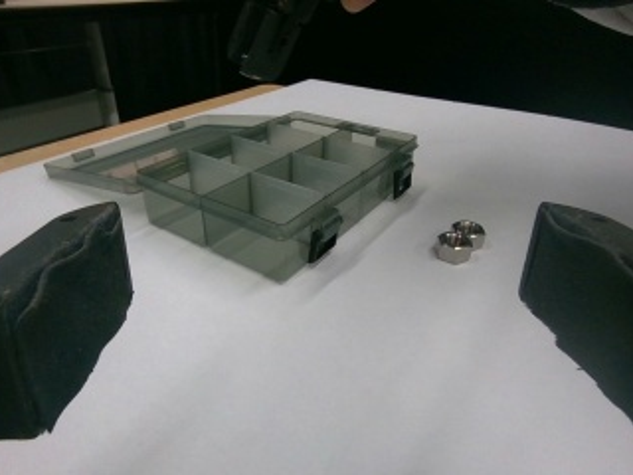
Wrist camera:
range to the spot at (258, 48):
26.2 centimetres.
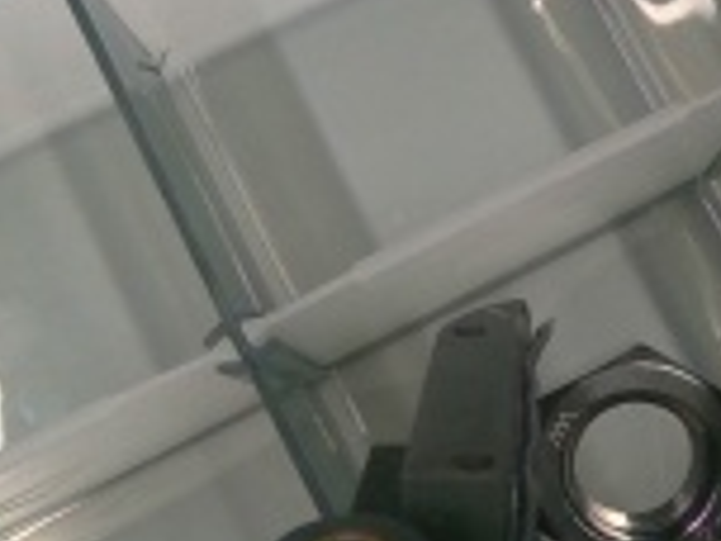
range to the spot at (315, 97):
15.0 centimetres.
